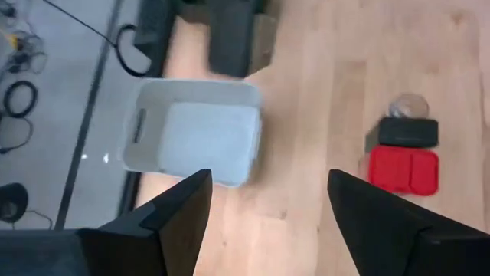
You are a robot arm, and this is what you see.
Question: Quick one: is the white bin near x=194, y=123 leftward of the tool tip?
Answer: yes

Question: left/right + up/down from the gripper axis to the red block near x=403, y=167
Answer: right: 152 mm, then down: 58 mm

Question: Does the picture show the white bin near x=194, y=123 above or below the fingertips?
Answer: above

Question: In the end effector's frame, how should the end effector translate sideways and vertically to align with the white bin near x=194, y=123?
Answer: left: 100 mm, then down: 60 mm

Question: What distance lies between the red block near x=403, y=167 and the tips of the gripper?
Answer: 211 mm

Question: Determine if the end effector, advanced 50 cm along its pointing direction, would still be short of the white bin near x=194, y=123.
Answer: no

